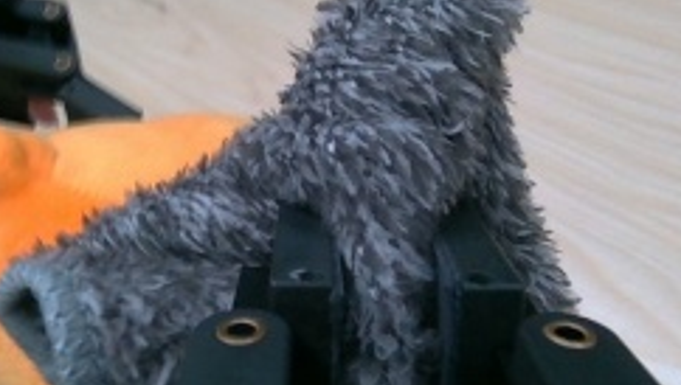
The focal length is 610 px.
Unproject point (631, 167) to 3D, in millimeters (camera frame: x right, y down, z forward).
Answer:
(125, -11, 270)

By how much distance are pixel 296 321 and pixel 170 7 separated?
0.417m

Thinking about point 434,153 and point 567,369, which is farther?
point 434,153

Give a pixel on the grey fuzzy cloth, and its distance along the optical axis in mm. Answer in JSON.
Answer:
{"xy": [389, 217], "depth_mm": 83}

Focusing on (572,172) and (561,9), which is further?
(561,9)

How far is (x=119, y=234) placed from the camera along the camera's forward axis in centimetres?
9.5

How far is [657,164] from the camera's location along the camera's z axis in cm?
26.9

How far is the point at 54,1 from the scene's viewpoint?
200mm

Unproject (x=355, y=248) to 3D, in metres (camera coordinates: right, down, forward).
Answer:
(0.002, 0.007, 0.082)

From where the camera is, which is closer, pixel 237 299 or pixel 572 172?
pixel 237 299

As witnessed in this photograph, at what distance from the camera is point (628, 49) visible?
331 mm

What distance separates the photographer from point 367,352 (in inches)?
3.14

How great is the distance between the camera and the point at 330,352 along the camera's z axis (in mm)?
74

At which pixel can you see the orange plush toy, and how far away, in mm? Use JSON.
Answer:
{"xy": [66, 189], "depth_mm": 136}

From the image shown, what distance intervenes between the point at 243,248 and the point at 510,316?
0.040m

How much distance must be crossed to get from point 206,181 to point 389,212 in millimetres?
31

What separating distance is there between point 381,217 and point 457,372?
2.2cm

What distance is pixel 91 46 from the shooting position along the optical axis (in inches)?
16.43

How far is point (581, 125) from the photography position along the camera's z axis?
0.964ft
